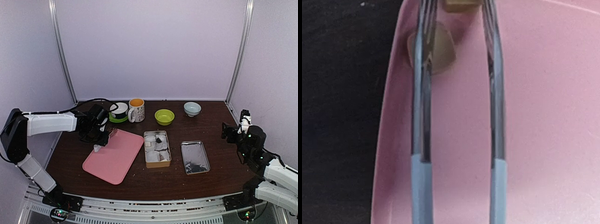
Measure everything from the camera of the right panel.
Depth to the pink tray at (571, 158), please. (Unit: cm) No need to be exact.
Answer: about 14 cm
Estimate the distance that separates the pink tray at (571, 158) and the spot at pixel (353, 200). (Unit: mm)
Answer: about 144 mm
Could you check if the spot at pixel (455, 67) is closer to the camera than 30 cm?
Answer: yes
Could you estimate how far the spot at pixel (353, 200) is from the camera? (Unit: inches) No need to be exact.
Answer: about 6 in
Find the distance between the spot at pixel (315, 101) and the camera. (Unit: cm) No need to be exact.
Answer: about 16 cm
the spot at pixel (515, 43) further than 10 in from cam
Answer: no
